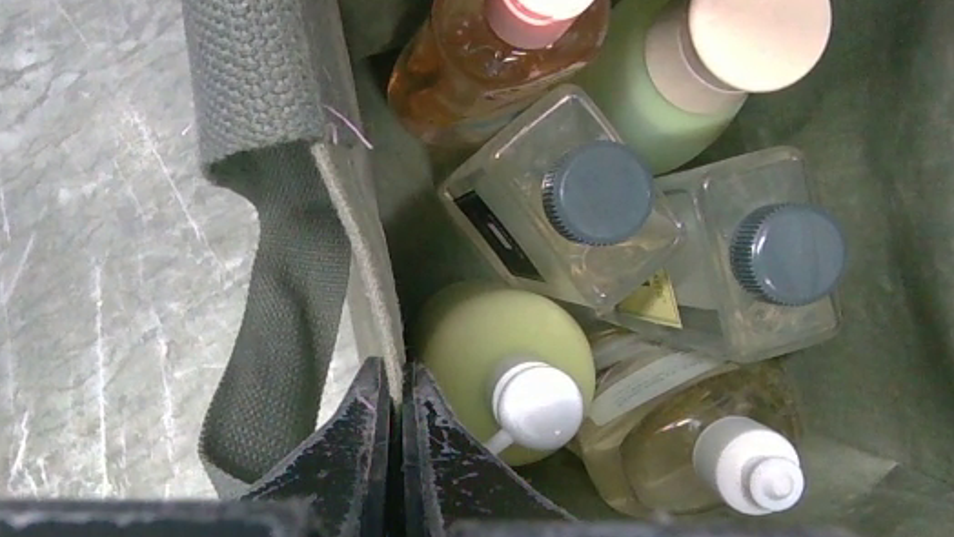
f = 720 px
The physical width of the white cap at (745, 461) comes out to 1.4 inches.
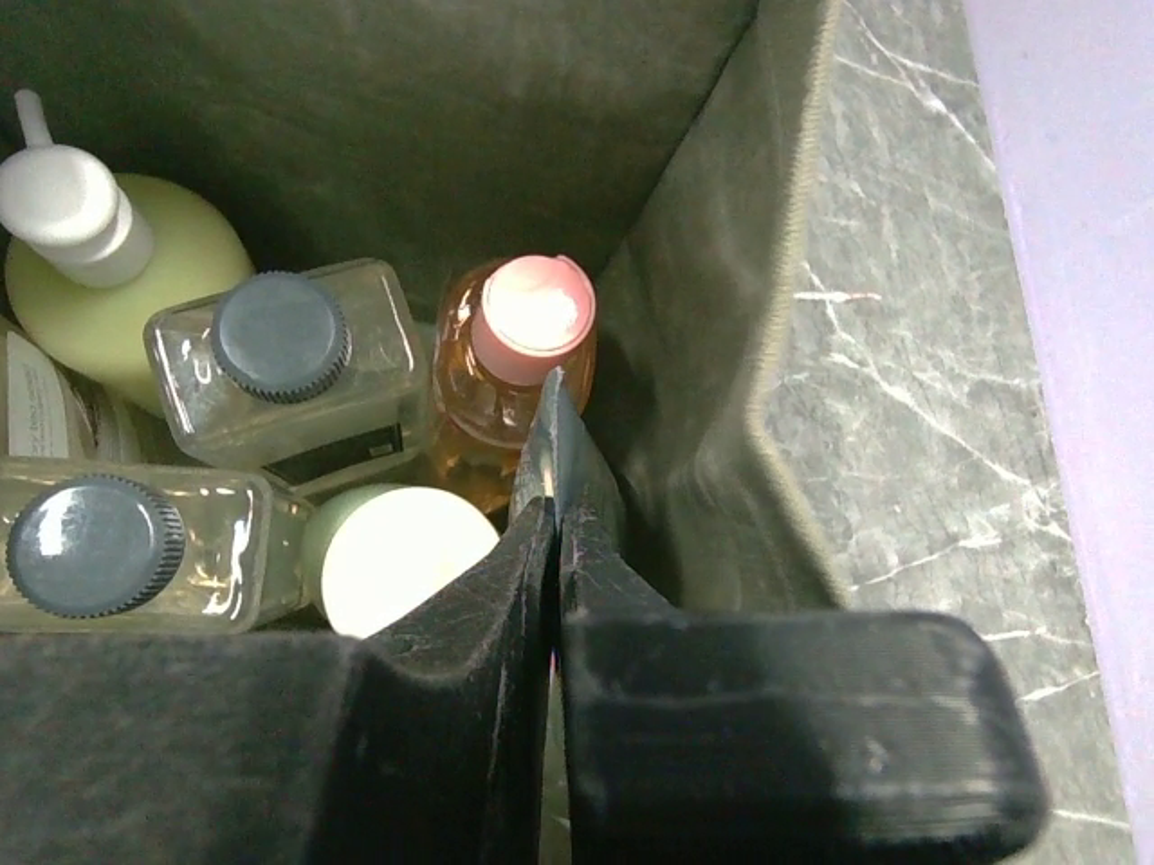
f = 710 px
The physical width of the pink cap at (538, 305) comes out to 1.5 inches.
